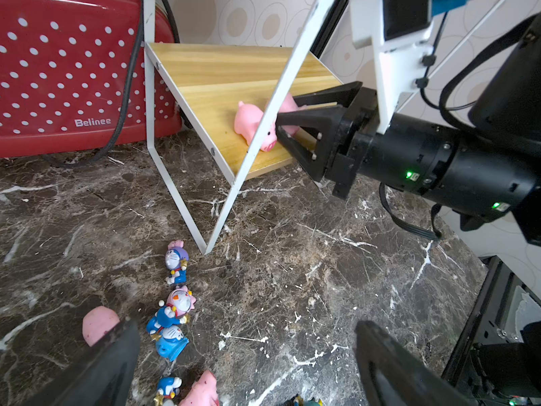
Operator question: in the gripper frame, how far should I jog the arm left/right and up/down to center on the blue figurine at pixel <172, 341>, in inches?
3.0 inches to the left, 5.5 inches down.

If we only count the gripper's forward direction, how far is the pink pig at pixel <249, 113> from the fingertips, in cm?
16.5 centimetres.

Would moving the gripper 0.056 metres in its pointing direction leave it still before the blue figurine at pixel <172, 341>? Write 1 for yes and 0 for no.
1

